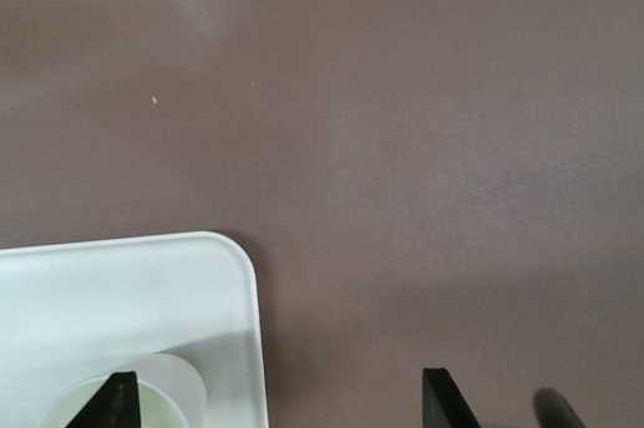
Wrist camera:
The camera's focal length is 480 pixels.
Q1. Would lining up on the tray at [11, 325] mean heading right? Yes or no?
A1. no

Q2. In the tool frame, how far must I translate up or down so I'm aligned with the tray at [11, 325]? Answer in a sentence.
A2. The TCP, moving up or down in the gripper's frame to center on the tray at [11, 325], needs to go 3.6 cm down.

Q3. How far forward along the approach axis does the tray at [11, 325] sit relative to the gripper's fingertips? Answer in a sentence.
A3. In the gripper's forward direction, the gap from the tips to the tray at [11, 325] measures 14.1 cm.

